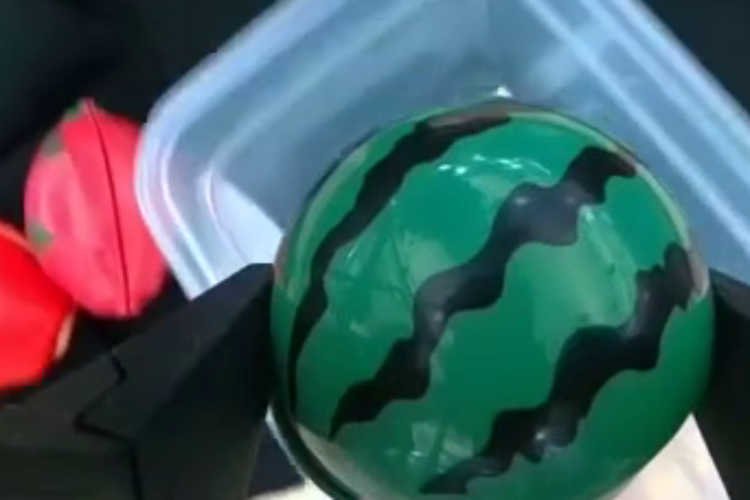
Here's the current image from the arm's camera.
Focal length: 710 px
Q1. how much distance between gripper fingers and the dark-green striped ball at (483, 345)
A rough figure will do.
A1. 0.03 m

